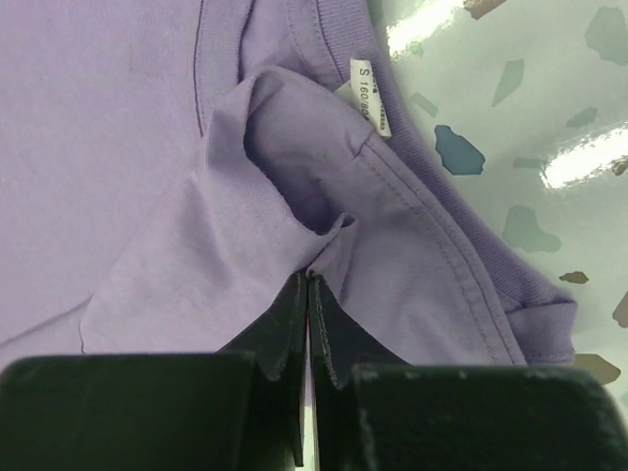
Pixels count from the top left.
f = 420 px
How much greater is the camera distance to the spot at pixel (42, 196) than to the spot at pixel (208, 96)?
2.5 in.
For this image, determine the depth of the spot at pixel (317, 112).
5.9 in.
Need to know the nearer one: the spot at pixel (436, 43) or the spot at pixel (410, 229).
The spot at pixel (436, 43).
